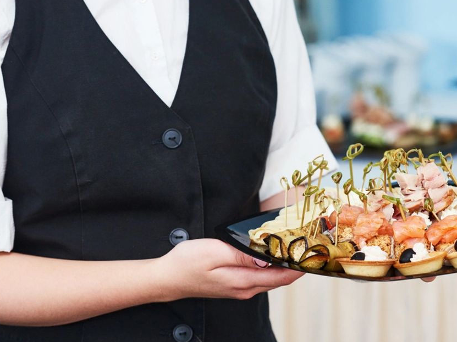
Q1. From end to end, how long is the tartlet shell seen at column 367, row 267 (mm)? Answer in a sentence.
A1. At its longest, the tartlet shell seen at column 367, row 267 measures roughly 44 mm.

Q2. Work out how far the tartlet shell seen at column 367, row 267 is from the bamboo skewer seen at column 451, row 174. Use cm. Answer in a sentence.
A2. The segment joining the tartlet shell seen at column 367, row 267 and the bamboo skewer seen at column 451, row 174 has a length of 17.3 cm.

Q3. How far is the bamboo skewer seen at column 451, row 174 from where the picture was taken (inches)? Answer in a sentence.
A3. The bamboo skewer seen at column 451, row 174 lies at roughly 48.8 in from the camera.

